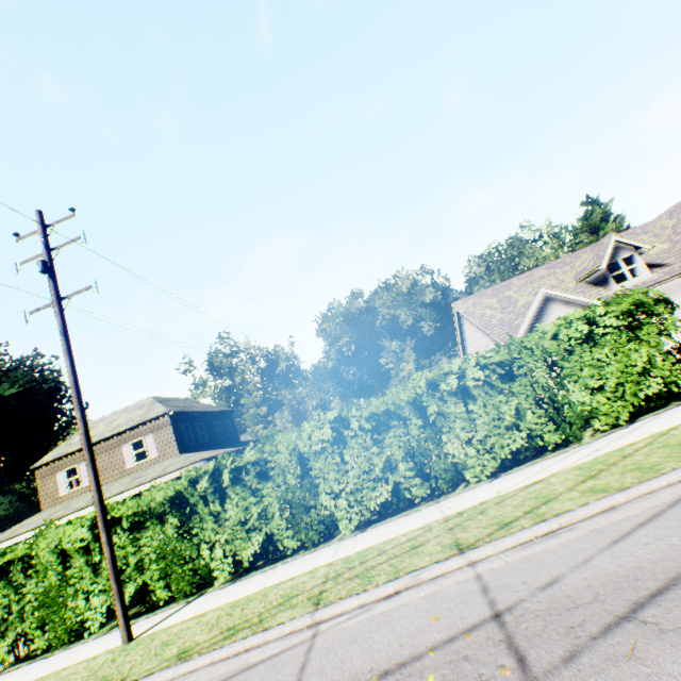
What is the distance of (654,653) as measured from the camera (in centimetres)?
295

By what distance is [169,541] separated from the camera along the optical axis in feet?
30.8

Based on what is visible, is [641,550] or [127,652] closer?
[641,550]

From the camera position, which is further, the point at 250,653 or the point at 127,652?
the point at 127,652

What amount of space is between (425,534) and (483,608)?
2.73 meters

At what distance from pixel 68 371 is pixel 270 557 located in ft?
24.5

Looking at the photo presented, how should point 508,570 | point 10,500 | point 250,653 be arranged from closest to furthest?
point 508,570, point 250,653, point 10,500

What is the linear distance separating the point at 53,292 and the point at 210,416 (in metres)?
20.7

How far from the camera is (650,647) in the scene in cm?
302

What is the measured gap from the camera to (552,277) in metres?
23.1

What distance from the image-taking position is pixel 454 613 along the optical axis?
450 centimetres

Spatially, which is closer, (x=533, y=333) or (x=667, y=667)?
(x=667, y=667)

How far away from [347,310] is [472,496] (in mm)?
48827

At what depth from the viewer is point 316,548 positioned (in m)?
8.95

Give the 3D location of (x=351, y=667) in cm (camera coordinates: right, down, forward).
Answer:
(14, 411, 428)

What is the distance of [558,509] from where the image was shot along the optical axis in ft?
19.3

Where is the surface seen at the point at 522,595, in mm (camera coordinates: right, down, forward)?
(2315, 3233, 4320)

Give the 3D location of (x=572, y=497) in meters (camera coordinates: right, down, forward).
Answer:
(4.14, 2.80, 6.07)

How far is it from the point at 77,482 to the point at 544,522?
31715 mm

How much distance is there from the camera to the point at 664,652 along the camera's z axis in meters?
2.93

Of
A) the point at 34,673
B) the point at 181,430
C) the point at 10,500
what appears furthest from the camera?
the point at 10,500

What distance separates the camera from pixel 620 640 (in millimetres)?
3199

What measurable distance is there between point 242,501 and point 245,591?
7.04 ft
